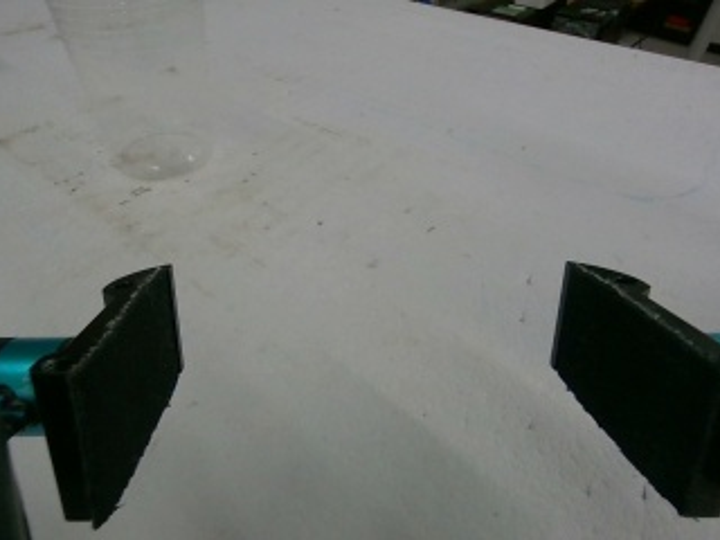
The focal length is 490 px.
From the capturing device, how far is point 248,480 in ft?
0.396

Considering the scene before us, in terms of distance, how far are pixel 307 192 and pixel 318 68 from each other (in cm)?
14.7

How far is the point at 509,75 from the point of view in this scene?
325 millimetres

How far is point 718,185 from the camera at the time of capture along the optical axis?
0.235 meters

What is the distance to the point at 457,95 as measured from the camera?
0.978 feet

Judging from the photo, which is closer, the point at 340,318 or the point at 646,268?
the point at 340,318

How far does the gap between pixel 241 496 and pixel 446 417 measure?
5.8 cm

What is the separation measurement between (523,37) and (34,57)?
1.175ft

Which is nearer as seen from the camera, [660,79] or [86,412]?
[86,412]

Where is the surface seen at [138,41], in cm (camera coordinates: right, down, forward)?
(-8.5, -8.8, 18.0)

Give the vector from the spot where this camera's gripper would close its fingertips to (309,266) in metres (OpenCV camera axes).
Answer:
(-0.017, -0.008, 0.067)

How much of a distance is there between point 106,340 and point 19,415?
0.015m

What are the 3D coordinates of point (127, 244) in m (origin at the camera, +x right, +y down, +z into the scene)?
(-0.091, -0.010, 0.183)

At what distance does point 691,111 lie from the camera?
0.967 ft

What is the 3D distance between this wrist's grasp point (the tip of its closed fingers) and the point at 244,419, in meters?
0.051

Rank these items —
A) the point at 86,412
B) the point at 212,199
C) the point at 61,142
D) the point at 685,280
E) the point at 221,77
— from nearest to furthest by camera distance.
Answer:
the point at 86,412 < the point at 685,280 < the point at 212,199 < the point at 61,142 < the point at 221,77

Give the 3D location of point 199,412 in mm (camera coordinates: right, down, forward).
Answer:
(-45, 40, 133)

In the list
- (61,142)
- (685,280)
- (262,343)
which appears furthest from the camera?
(61,142)

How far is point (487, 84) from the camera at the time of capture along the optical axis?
0.313m

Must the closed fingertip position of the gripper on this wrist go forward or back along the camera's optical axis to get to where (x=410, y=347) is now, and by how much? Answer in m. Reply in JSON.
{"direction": "forward", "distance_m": 0.043}

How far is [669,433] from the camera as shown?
7.4 centimetres

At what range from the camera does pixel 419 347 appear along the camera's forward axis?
0.511 feet

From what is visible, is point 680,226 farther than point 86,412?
Yes

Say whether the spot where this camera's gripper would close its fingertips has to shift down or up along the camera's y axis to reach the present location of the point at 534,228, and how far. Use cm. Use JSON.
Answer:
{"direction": "up", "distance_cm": 2.3}

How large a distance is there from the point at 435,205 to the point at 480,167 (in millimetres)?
41

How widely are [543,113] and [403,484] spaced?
0.766 ft

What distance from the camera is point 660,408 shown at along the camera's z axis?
7.6 centimetres
